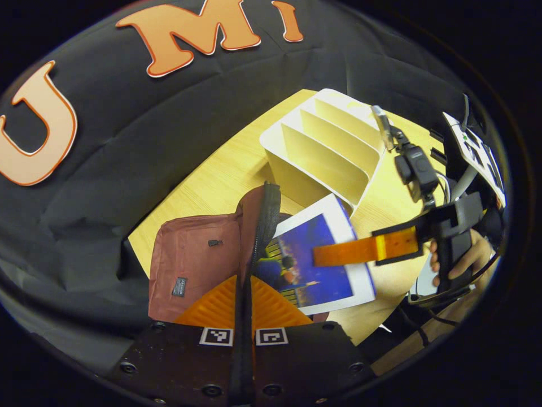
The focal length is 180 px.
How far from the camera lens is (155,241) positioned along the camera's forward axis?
0.37 m

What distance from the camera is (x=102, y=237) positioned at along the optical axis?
0.39 m

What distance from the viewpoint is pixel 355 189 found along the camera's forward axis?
1.342 ft

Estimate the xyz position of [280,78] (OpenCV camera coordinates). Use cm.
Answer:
(7.7, -61.8, 62.0)

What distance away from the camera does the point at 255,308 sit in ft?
0.30

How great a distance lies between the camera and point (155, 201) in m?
0.53

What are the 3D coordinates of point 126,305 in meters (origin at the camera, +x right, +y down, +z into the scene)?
(-0.466, 0.402, 0.369)

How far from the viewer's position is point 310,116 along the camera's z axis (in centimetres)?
41.4

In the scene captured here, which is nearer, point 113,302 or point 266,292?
point 266,292

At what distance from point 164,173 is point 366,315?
0.72m

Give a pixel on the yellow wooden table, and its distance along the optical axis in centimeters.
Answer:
(215, 181), 58.0 centimeters

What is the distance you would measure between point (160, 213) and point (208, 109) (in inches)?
16.93

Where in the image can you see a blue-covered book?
[308, 267]

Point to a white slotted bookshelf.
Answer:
(328, 147)

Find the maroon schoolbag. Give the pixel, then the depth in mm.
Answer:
[193, 254], 362 mm

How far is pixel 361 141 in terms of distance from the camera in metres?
0.37

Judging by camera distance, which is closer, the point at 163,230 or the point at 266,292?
the point at 266,292

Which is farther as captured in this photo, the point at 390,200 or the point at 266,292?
the point at 390,200

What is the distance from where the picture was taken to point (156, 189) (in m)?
0.50

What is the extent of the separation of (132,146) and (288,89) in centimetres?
76.2

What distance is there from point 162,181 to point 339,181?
526mm
